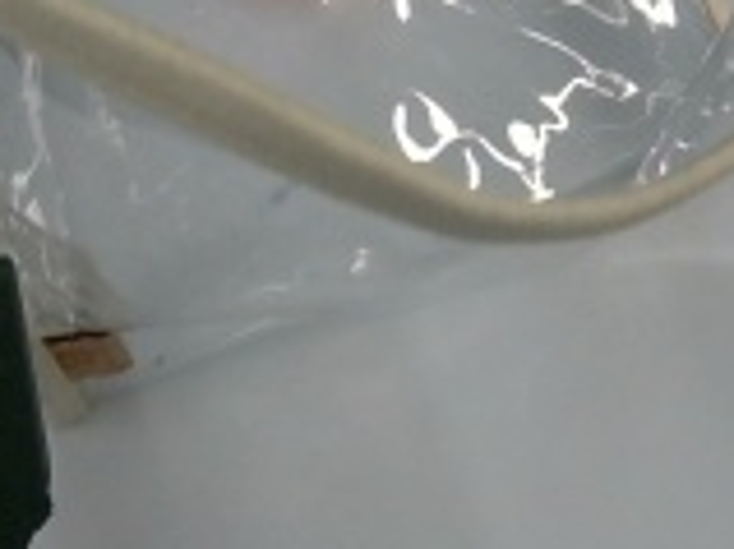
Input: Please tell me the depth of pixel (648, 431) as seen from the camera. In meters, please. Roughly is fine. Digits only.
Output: 0.30
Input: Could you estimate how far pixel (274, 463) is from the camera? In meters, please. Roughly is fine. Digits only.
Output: 0.30
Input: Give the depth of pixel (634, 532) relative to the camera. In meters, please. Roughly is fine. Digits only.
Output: 0.29
